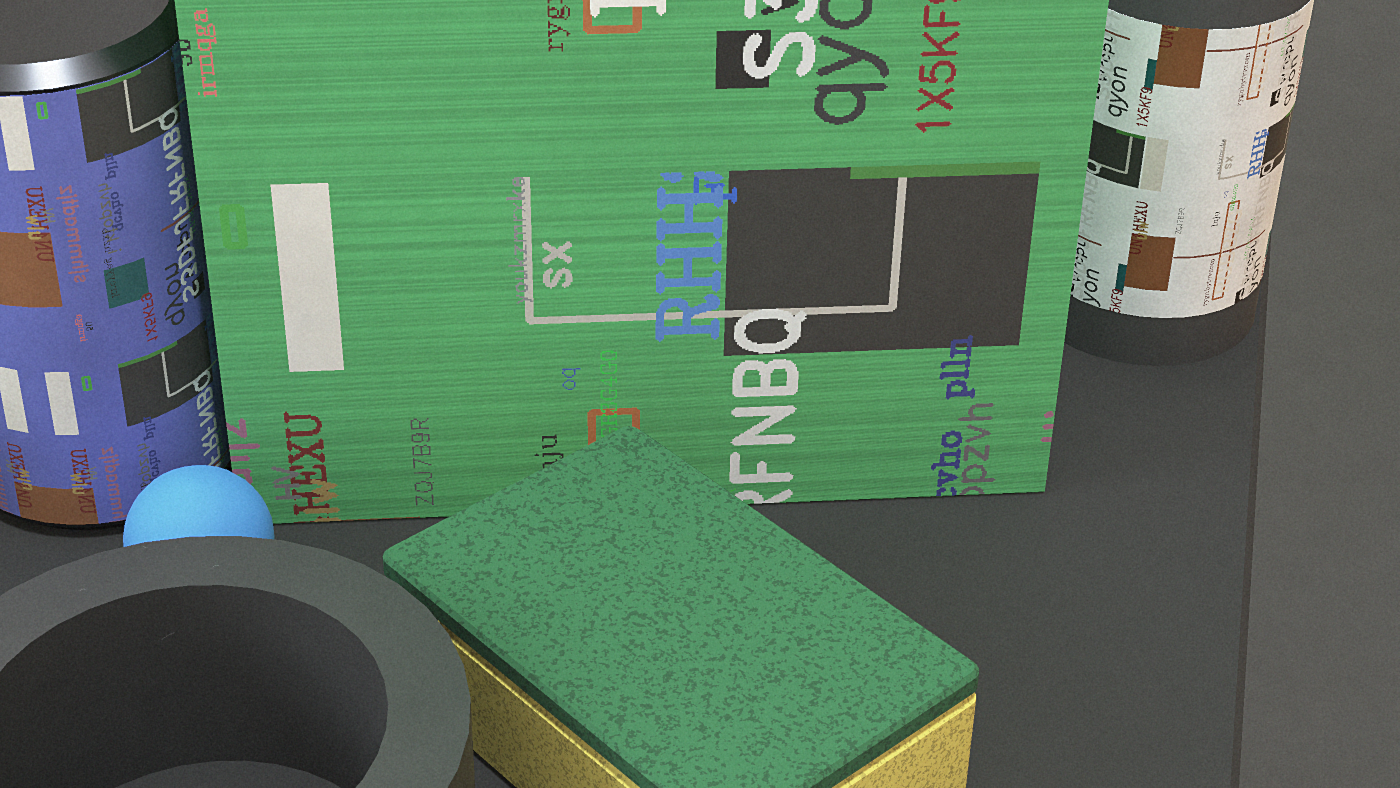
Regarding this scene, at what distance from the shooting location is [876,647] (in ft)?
1.572

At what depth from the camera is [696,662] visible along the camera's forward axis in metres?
0.475

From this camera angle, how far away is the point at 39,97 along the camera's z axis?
490mm

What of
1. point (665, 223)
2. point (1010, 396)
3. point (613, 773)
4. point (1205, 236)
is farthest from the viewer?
point (1205, 236)

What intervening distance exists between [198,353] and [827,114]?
0.506 ft

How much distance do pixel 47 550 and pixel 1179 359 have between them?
286 mm

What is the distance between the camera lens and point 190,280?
0.537 metres

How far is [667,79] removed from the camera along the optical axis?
50.3cm

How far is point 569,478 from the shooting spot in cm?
52.1

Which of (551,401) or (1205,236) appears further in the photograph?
(1205,236)

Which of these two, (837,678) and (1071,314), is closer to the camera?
(837,678)

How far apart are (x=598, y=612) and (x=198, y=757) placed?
90mm

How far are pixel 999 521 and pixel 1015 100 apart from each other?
0.356 ft

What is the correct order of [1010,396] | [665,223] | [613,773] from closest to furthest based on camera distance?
[613,773] → [665,223] → [1010,396]

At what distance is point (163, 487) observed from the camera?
20.61 inches

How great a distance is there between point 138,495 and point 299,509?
0.043 meters

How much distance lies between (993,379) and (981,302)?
0.073 feet

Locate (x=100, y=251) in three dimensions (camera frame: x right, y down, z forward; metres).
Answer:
(-0.128, -0.030, 0.515)

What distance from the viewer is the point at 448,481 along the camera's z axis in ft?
1.837

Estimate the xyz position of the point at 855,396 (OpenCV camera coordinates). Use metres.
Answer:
(0.036, 0.001, 0.556)

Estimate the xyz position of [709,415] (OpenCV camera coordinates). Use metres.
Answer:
(0.002, 0.005, 0.555)

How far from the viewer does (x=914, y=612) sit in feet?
1.781
